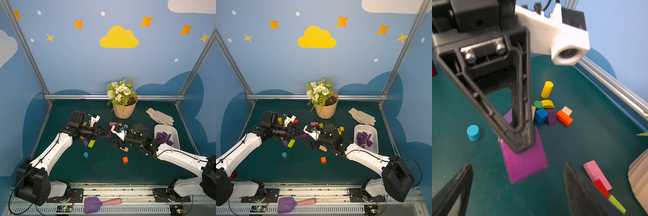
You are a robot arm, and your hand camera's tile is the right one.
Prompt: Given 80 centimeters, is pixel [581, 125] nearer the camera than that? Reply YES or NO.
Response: YES

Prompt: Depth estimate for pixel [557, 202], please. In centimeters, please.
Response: Roughly 28 centimeters from the viewpoint.

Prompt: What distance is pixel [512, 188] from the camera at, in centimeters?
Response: It's about 27 centimeters away.

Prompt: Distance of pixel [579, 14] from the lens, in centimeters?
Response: I'd estimate 15 centimeters.

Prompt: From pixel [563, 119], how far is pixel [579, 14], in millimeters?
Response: About 312 millimeters apart.

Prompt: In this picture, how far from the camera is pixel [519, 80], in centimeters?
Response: It's about 10 centimeters away.

